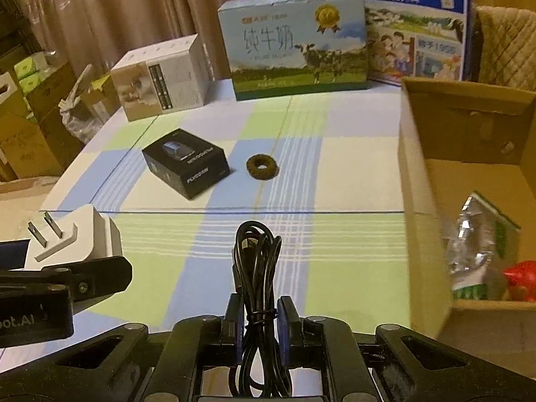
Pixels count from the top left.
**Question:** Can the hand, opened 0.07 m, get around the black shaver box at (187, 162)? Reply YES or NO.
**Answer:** NO

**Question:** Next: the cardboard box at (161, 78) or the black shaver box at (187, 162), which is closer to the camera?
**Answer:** the black shaver box

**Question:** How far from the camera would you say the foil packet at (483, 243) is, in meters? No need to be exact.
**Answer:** 0.29 m

